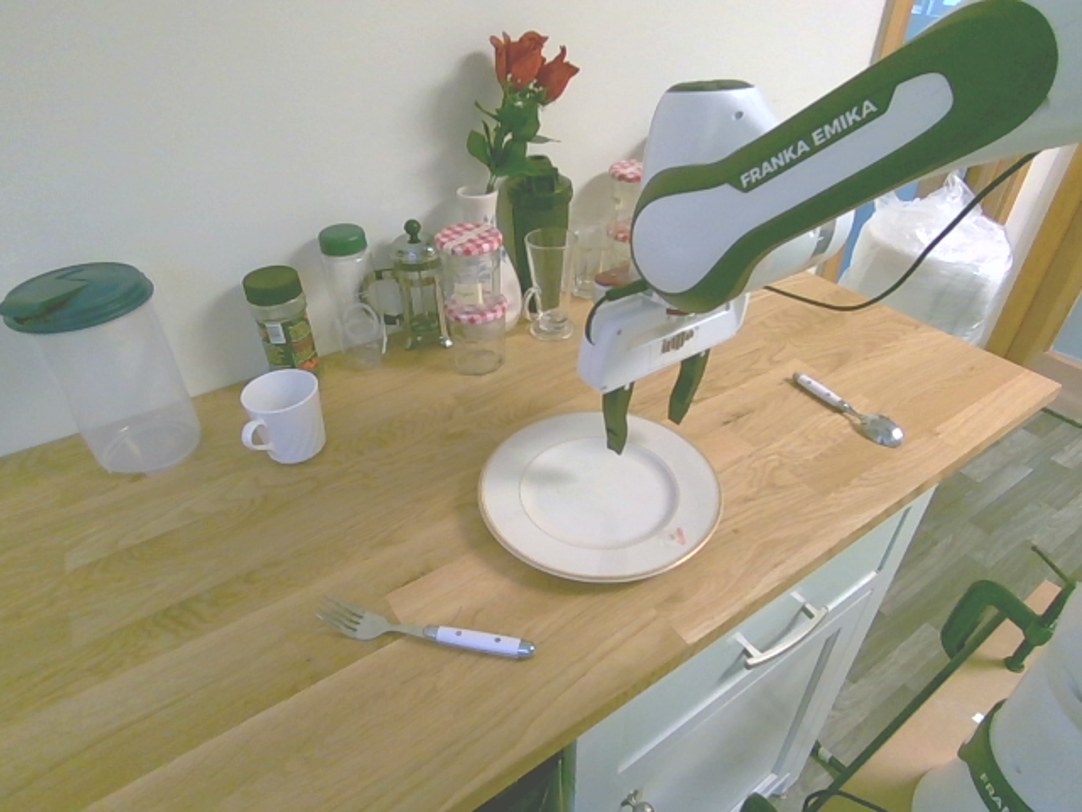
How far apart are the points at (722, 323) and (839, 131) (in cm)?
32.5
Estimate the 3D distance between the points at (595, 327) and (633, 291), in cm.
4.5
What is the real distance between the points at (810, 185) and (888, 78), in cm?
6.0
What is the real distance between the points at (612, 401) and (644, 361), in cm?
5.7
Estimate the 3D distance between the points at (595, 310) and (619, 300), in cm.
2.9
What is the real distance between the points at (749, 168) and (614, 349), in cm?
22.1
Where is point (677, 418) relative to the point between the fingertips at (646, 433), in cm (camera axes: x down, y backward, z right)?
-1.6, -1.3, 3.6
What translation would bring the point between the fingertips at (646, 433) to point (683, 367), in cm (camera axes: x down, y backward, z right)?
-7.0, 2.1, 3.6
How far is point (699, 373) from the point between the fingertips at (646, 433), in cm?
8.5
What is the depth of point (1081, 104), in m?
0.295
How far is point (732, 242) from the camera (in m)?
0.404
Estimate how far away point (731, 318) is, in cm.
66.6
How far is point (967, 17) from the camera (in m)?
0.298
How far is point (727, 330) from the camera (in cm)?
67.3
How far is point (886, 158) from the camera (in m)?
0.333
